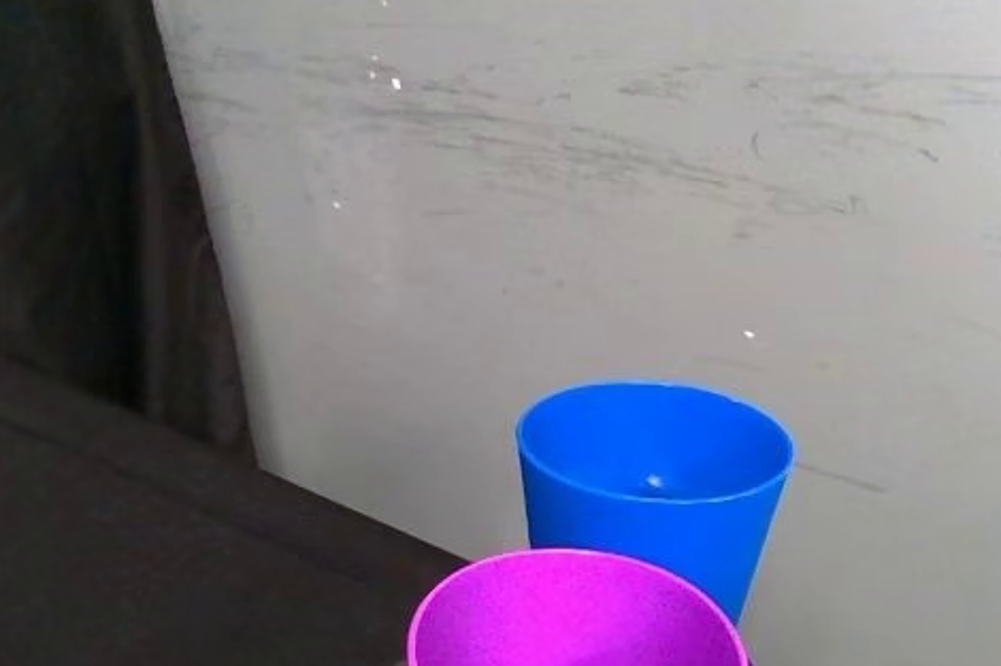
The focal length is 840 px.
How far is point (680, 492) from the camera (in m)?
0.229
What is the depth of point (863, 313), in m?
0.533
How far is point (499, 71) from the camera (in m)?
0.621
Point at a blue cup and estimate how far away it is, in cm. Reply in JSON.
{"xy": [665, 473], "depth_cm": 22.8}
